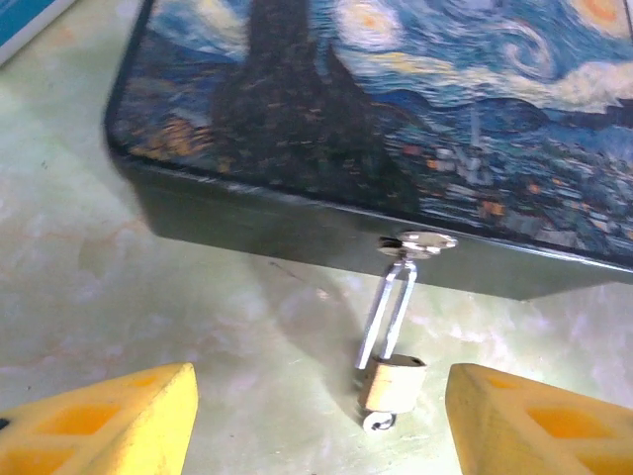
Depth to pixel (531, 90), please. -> Approximately 18.0cm.
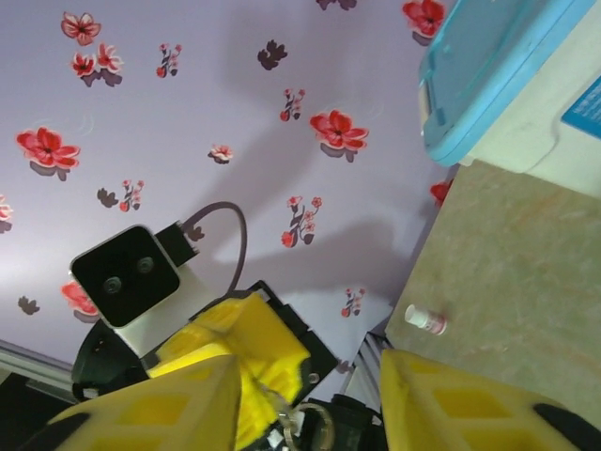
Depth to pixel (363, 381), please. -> Approximately 68.8cm.
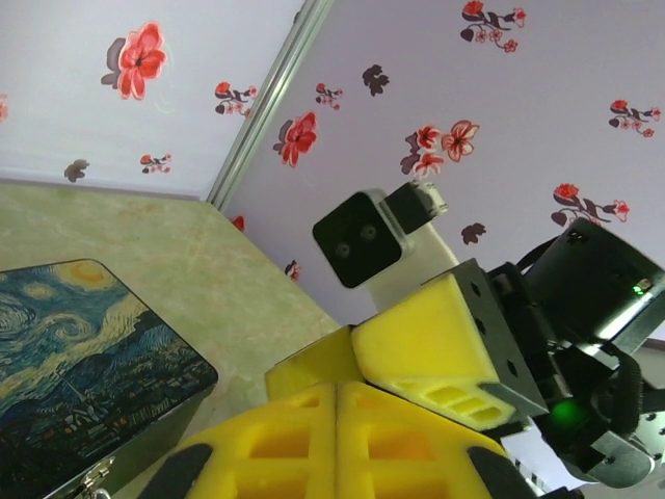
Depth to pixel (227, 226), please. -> Approximately 83.3cm.
